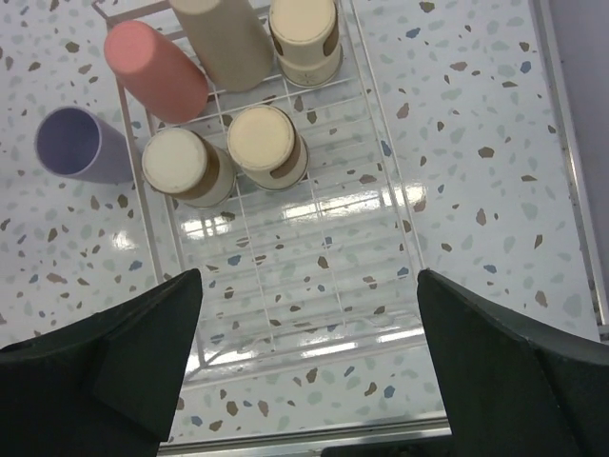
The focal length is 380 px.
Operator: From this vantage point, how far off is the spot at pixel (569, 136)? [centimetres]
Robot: 46 cm
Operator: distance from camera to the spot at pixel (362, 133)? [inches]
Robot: 19 in
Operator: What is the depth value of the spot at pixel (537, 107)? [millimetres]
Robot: 455 mm
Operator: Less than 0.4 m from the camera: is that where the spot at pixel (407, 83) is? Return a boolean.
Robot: false
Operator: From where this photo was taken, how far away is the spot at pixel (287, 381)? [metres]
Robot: 0.47 m
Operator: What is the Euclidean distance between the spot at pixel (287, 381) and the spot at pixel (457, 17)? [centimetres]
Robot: 51 cm
